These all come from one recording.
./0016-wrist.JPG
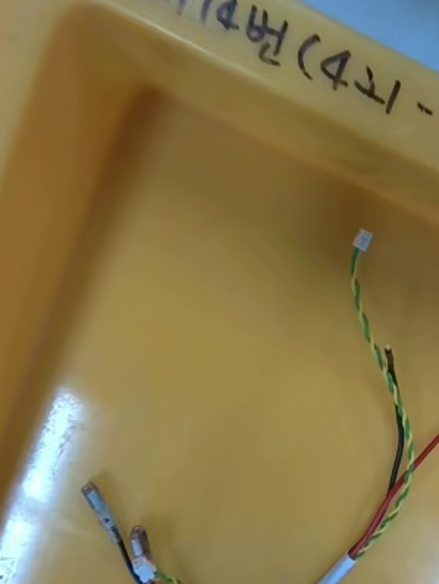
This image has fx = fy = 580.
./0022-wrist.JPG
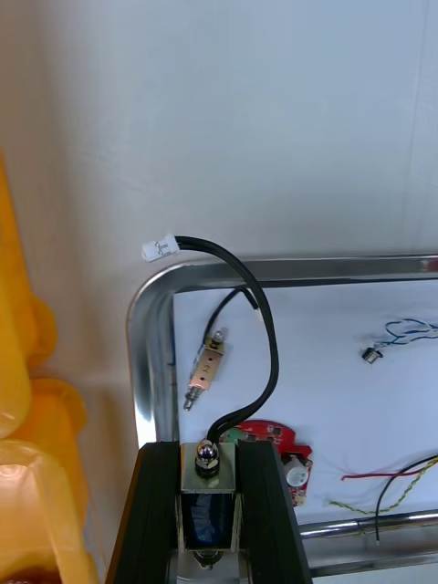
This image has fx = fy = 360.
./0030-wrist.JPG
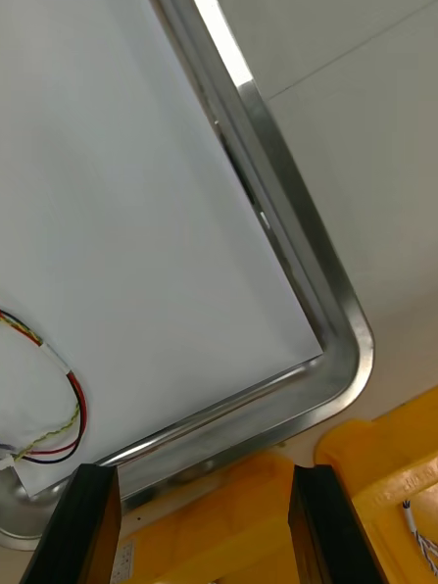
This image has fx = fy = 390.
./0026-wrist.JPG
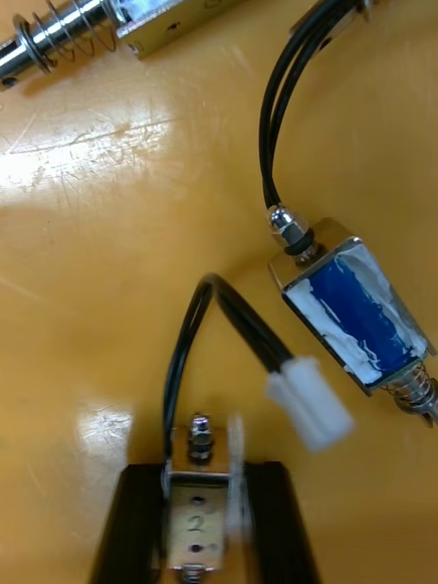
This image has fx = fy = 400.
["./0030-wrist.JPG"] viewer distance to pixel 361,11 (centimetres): 21.2
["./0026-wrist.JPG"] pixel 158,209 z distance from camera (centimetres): 7.8
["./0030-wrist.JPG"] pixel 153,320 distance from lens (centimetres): 23.4
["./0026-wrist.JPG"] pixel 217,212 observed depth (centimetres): 7.8
